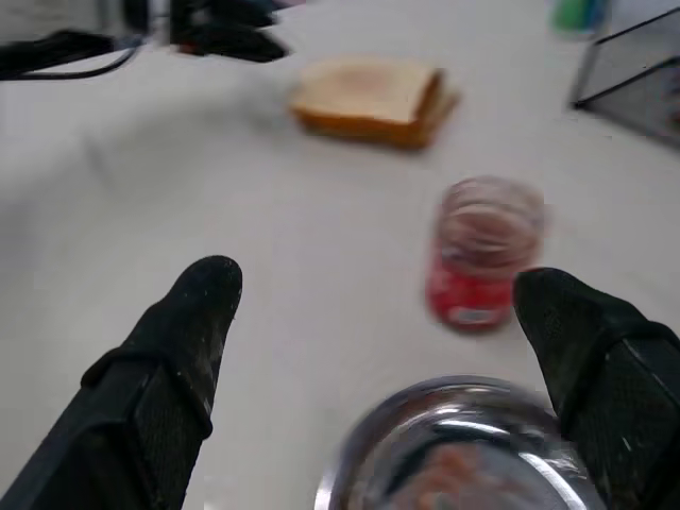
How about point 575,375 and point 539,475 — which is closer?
point 575,375

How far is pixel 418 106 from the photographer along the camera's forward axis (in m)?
0.39

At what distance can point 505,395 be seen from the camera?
21.2 centimetres

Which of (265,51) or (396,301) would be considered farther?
(265,51)

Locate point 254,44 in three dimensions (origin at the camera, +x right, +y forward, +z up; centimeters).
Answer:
(-7.4, 37.5, 19.2)

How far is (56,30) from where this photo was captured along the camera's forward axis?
0.31m

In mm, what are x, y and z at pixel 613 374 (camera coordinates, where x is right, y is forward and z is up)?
(45, 68, -19)

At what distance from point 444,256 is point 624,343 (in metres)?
0.17

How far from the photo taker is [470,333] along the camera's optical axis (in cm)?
25.7

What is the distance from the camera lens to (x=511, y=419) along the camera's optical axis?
0.696 feet

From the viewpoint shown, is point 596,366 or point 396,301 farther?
point 396,301

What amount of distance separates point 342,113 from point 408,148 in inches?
2.76

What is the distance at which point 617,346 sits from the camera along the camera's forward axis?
6.7 cm

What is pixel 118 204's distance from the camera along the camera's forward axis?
0.36 meters

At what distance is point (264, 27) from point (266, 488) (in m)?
0.39

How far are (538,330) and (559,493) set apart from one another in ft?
0.49

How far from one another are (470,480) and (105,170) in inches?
15.51

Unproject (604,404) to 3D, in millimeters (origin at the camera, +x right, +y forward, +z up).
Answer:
(45, 70, -24)

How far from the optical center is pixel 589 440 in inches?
2.90

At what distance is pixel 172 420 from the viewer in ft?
0.22

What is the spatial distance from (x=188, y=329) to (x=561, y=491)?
0.20m

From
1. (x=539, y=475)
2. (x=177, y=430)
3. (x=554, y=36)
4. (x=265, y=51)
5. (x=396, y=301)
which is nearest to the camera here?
(x=177, y=430)

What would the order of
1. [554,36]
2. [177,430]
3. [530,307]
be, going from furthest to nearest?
[554,36] > [530,307] > [177,430]
